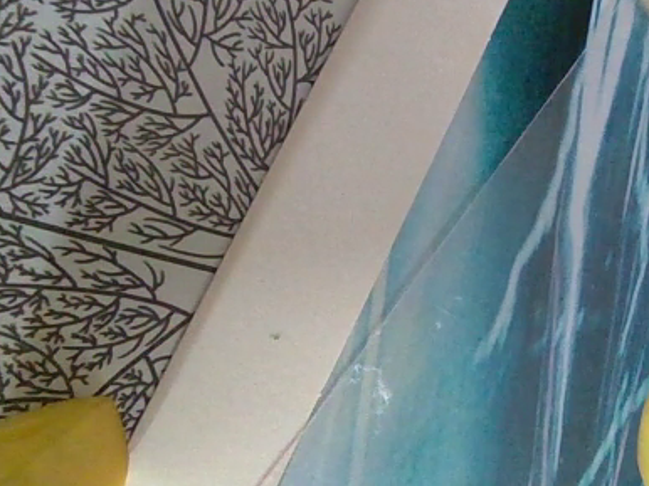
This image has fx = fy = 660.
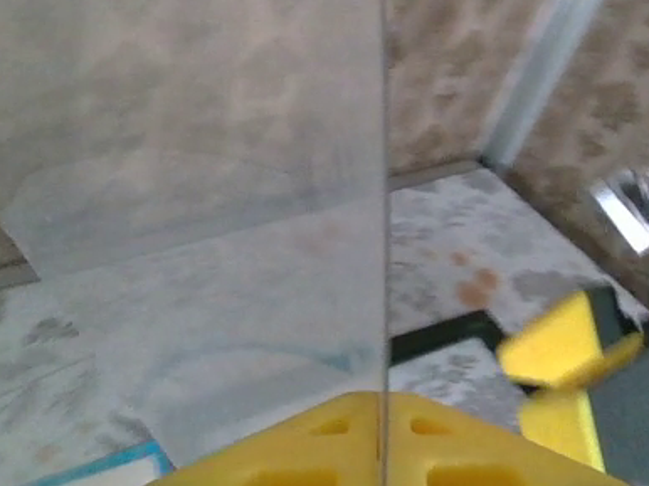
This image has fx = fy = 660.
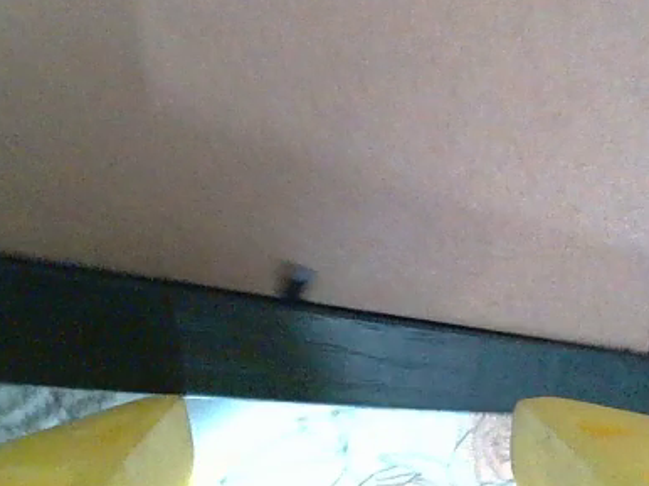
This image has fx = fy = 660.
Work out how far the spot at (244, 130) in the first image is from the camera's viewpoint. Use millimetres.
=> Maybe 102 millimeters.
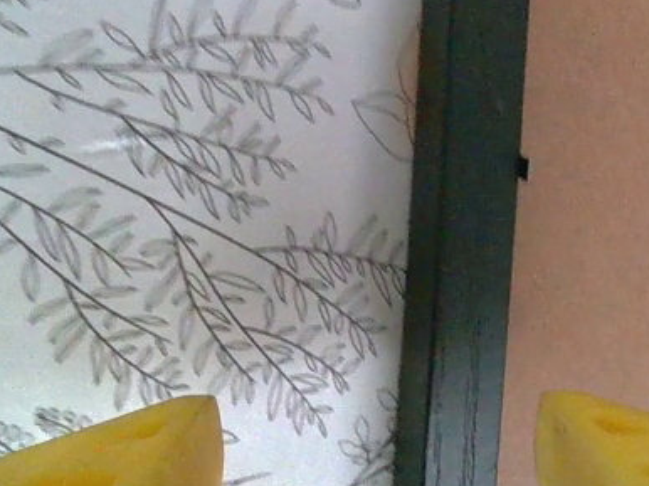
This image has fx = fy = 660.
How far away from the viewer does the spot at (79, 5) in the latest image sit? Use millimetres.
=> Estimated at 108 millimeters.
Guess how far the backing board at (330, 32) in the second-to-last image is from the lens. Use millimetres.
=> Close to 119 millimeters.
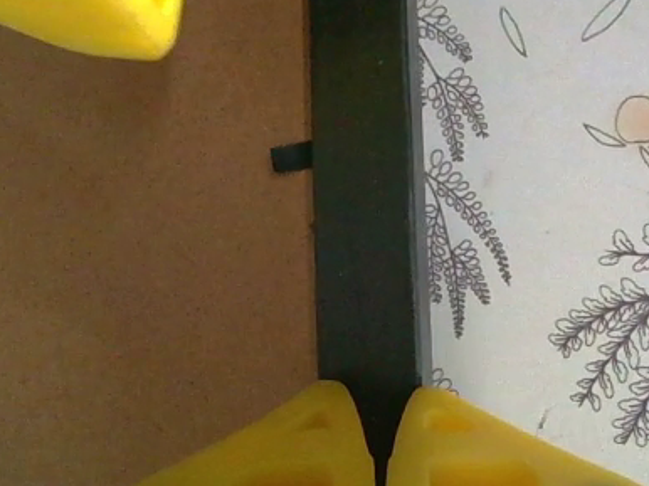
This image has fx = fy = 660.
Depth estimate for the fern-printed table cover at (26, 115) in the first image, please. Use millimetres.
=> Around 91 millimeters.
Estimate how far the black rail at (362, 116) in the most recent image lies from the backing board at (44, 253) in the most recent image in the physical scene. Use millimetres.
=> Roughly 72 millimeters.
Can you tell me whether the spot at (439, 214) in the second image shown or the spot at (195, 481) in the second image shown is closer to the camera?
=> Closer: the spot at (195, 481) in the second image shown
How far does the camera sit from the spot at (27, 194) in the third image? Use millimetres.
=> I'd estimate 98 millimeters.
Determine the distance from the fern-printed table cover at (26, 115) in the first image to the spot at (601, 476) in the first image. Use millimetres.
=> approx 126 millimeters
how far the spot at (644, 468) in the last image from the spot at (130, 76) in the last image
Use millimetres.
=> ~124 millimeters
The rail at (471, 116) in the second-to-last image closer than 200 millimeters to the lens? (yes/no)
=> yes
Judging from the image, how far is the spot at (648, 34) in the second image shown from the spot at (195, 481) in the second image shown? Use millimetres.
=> I get 830 millimeters.
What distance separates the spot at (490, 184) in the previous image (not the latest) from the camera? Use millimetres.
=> It's 115 millimeters away.
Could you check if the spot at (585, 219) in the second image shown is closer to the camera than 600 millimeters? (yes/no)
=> no
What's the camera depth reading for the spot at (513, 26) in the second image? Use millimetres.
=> That's 787 millimeters.
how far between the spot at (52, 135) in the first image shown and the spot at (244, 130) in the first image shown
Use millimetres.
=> Around 27 millimeters, point to point.
